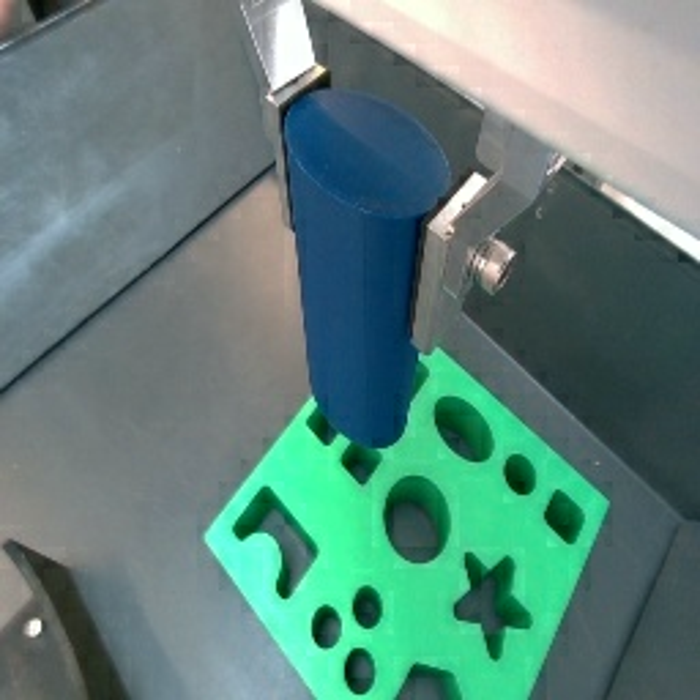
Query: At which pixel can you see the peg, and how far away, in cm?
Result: (x=356, y=261), 12.1 centimetres
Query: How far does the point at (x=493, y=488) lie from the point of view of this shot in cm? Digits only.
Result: 34.4
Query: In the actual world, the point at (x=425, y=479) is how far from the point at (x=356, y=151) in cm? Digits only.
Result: 26.8
